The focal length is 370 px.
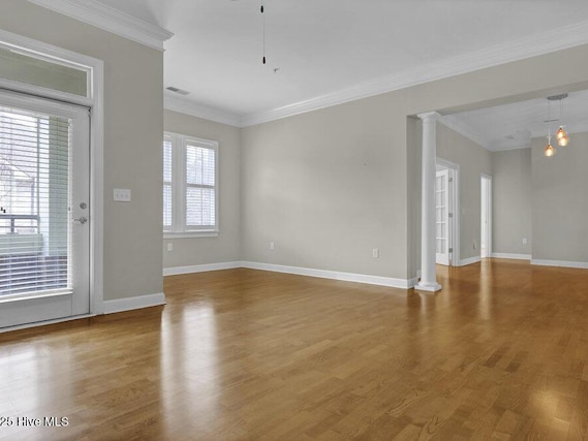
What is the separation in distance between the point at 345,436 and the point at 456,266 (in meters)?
6.28

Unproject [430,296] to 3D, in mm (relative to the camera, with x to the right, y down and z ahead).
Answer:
(1650, 924, 4413)

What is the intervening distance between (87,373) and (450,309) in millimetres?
3216

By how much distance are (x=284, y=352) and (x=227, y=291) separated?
2.34 m

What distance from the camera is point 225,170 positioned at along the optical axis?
7070 millimetres

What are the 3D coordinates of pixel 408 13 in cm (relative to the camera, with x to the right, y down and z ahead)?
(109, -196, 348)

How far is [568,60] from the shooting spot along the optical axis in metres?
3.71

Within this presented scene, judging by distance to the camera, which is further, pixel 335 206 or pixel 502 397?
pixel 335 206

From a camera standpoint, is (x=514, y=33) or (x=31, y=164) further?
(x=514, y=33)

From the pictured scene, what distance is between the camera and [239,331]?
304cm

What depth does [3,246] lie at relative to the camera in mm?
3031

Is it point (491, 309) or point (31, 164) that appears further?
point (491, 309)

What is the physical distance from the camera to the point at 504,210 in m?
8.97

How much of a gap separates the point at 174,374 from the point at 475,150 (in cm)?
797

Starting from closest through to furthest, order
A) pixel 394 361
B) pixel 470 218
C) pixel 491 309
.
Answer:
1. pixel 394 361
2. pixel 491 309
3. pixel 470 218

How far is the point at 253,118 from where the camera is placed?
702 centimetres

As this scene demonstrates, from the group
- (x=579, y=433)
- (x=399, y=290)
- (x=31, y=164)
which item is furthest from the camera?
(x=399, y=290)

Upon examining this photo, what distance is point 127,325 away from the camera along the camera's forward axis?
3199 mm

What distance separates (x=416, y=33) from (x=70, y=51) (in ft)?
11.0

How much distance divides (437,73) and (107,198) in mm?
4072

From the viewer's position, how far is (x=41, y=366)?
232cm

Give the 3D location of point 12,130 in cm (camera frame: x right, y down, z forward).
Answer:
(-228, -73, 309)

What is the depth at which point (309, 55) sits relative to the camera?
439 cm
